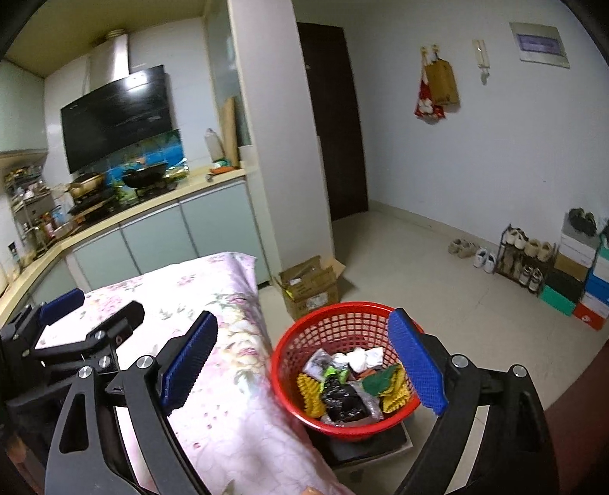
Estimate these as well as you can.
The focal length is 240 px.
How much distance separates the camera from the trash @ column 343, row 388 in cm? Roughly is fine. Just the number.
26

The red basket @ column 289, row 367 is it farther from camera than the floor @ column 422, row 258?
No

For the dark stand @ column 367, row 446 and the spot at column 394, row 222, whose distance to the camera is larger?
spot at column 394, row 222

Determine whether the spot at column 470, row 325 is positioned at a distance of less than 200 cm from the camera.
Yes

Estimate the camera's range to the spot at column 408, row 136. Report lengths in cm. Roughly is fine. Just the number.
175

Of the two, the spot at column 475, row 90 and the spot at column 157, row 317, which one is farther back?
spot at column 475, row 90

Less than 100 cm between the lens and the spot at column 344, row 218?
No

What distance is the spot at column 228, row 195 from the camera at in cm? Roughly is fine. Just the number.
123

